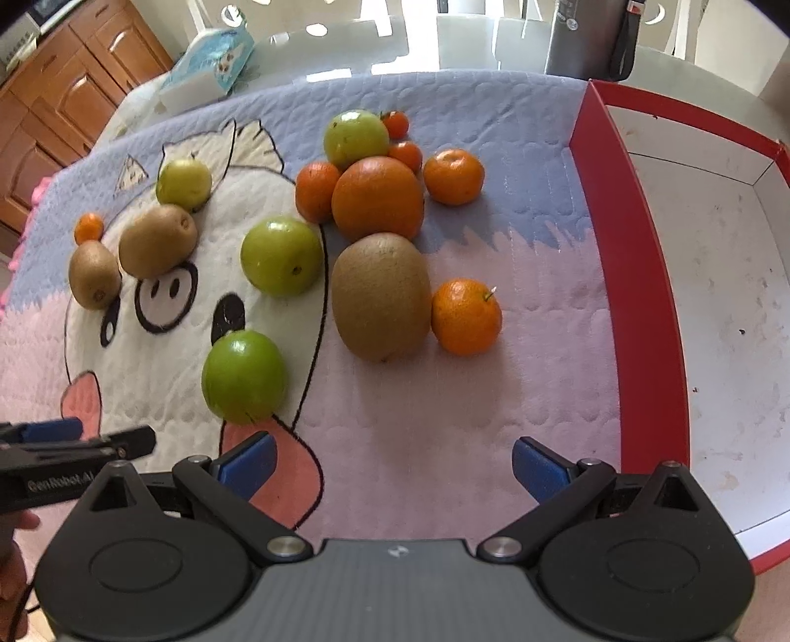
- The small tangerine @ <467, 316> width? Answer in millimeters. Leave out the unit.
= 36
- Tell me how wide the large kiwi @ <380, 297> is. Answer in millimeters. Leave out the unit.
= 49
- Which of the two, the blanket @ <445, 395> or the large kiwi @ <380, 297>, is further from the camera?
= blanket
- The red tray @ <637, 277> is how far from the camera? Answer in millimeters. Leave out the unit.
= 156
- Looking at this photo, what's the depth of the small tangerine @ <467, 316>? Answer in millimeters. Leave out the unit.
= 176
